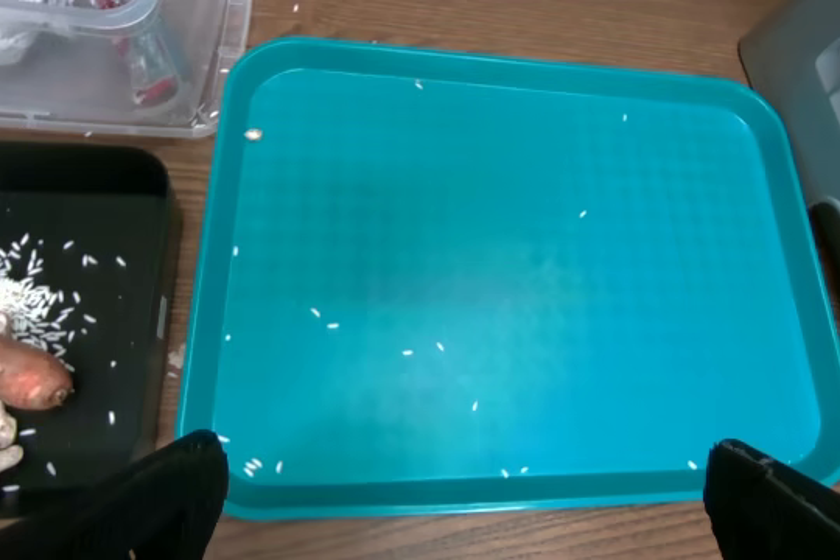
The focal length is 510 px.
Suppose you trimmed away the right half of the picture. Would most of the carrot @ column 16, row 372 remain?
yes
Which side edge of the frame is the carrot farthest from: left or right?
right
